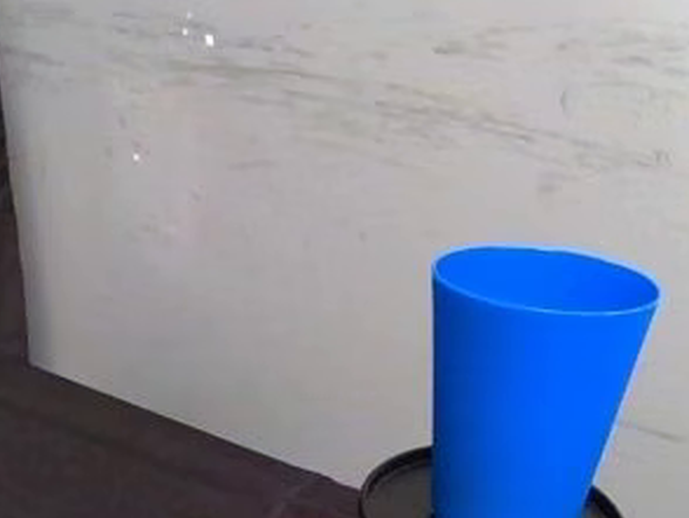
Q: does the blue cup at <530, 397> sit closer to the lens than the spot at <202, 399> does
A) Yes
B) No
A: A) Yes
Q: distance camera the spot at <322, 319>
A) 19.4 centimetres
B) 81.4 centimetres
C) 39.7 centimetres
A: B) 81.4 centimetres
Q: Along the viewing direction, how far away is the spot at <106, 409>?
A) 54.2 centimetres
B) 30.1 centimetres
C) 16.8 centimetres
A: A) 54.2 centimetres
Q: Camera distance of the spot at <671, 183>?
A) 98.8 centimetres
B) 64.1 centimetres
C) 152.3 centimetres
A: B) 64.1 centimetres
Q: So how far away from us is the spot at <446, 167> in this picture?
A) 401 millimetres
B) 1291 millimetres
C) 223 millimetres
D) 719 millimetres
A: D) 719 millimetres
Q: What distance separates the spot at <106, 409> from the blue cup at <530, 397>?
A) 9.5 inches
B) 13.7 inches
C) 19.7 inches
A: B) 13.7 inches
